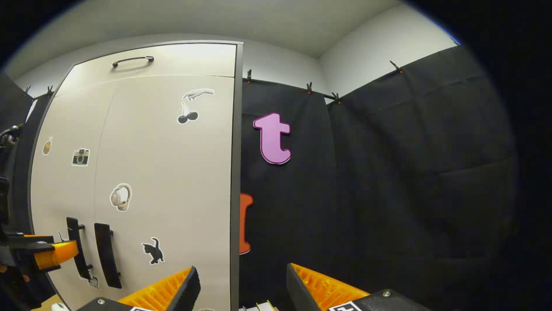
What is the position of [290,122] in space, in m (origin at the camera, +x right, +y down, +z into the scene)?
(0.082, -0.197, 0.952)

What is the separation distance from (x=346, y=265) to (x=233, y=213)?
0.802 meters

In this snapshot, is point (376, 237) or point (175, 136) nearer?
point (175, 136)

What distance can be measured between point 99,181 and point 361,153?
101.1cm

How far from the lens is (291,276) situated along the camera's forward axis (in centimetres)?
11.6

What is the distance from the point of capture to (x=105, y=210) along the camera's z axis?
0.647 ft

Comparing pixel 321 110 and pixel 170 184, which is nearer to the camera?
pixel 170 184

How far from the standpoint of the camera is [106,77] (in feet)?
0.832

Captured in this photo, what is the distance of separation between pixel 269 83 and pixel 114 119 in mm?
883

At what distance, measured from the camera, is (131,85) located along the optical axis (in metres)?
0.274

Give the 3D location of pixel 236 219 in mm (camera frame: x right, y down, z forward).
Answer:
(-65, 124, 291)

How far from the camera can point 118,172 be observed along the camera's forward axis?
0.743ft

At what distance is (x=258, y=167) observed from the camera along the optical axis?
0.814 meters

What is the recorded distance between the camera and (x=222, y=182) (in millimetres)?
298

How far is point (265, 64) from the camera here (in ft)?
5.067

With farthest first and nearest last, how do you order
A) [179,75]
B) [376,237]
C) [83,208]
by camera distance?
1. [376,237]
2. [179,75]
3. [83,208]

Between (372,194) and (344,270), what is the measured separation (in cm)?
45.2

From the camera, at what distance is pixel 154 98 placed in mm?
287

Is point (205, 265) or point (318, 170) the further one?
point (318, 170)

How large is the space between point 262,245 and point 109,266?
25.52 inches

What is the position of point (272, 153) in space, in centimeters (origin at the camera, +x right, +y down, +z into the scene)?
(-1.7, -0.9, 85.5)

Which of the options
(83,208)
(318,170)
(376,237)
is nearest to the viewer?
(83,208)

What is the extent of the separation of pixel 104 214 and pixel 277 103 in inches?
36.45
